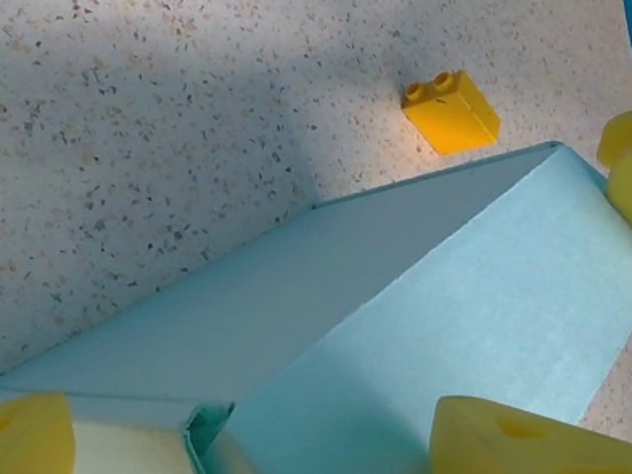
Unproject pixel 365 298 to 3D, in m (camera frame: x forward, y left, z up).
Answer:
(0.112, -0.008, -0.011)

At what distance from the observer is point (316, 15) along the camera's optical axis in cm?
27.9

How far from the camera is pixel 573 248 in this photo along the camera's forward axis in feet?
0.51

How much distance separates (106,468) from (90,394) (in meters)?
0.01

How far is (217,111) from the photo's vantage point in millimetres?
228

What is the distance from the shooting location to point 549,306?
0.14m

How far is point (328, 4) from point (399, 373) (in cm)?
22.4

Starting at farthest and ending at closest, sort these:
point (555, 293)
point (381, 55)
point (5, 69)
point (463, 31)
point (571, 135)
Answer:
point (571, 135)
point (463, 31)
point (381, 55)
point (5, 69)
point (555, 293)

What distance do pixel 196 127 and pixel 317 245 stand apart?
7.6 cm

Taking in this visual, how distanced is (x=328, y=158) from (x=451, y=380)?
6.80 inches

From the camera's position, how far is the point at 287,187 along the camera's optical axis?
25.0cm

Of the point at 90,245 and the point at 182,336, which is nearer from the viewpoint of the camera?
the point at 182,336

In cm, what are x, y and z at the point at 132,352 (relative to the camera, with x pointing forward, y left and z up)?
(13.0, 3.9, -2.4)

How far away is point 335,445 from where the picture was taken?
89 millimetres

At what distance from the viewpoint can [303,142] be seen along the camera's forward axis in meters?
0.26

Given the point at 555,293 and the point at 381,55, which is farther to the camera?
the point at 381,55

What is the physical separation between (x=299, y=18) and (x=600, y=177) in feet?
0.47

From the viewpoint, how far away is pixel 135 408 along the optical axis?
0.314 ft

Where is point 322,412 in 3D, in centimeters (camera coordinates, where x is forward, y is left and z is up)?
(9.1, -0.1, -2.5)

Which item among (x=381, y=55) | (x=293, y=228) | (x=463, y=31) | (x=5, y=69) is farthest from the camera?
(x=463, y=31)

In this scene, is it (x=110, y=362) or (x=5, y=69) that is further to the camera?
(x=5, y=69)

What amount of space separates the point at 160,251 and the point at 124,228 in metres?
0.01

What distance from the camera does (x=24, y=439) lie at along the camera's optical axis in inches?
2.92
